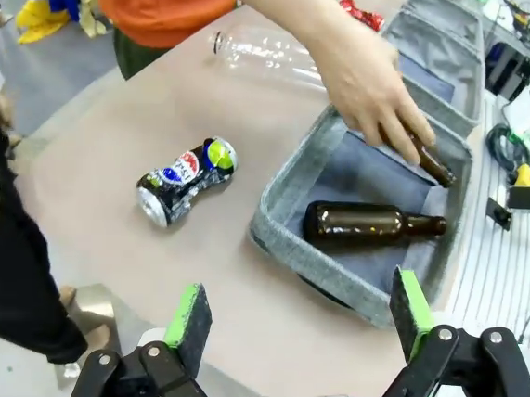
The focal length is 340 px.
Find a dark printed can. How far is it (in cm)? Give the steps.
Location: (187, 180)
Edge pixels: (143, 209), (233, 149)
Span in the image = √((233 − 143)² + (209 − 149)²) = 108 px
Real span ≈ 13.1 cm
Distance from the camera = focal length × real span / span in the image = 340 × 13.1 / 108 = 41.2 cm
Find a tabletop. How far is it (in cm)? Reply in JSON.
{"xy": [248, 124], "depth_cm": 50.2}
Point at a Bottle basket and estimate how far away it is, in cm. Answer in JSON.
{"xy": [291, 190], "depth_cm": 43.1}
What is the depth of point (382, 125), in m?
0.346
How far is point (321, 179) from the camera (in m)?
0.450
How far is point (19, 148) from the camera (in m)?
1.563
